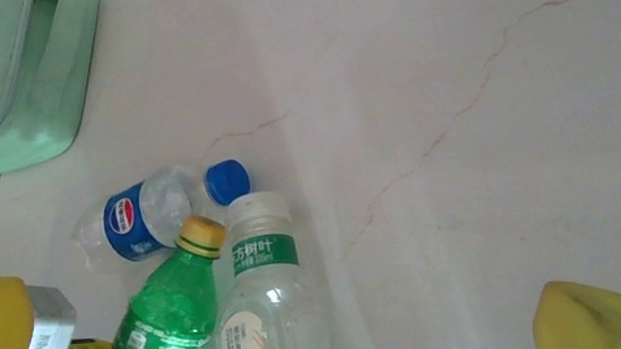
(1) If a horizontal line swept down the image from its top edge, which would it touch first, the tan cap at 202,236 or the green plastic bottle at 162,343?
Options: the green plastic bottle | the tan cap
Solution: the tan cap
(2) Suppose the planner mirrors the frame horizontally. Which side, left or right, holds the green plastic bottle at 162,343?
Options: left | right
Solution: right
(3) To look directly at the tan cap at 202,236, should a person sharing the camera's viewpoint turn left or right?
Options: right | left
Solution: left
